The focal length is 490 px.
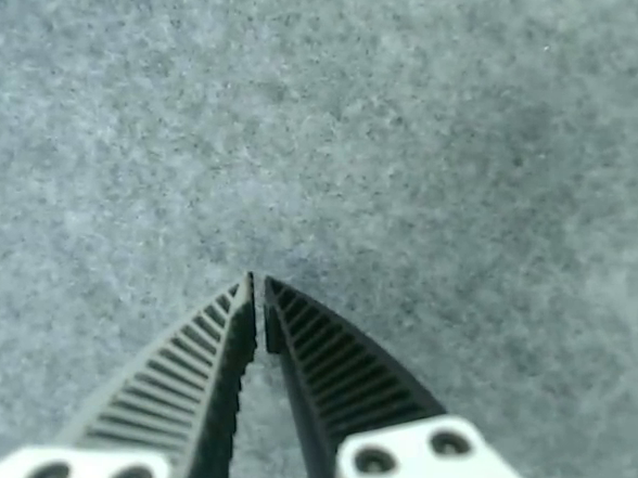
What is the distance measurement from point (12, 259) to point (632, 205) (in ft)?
0.56

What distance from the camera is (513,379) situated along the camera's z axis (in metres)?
0.14

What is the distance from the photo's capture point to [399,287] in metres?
0.14

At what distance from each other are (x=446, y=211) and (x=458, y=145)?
0.73 inches

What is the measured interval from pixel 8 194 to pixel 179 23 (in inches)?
2.52

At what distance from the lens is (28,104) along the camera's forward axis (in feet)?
0.42

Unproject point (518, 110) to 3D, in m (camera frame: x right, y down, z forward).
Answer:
(0.055, -0.036, 0.137)

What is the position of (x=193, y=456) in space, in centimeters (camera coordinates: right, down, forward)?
(-1.9, 3.3, 7.5)

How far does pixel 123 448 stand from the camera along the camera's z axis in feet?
0.25

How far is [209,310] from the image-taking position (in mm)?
110

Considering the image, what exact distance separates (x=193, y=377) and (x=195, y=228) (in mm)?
51

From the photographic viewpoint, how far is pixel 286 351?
0.339ft

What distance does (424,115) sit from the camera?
0.14m

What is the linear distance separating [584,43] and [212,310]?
12.3 centimetres

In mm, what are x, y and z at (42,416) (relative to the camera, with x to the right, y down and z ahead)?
(-75, 48, 133)

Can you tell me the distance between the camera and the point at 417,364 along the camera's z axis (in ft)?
0.46

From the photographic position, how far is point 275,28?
0.428ft
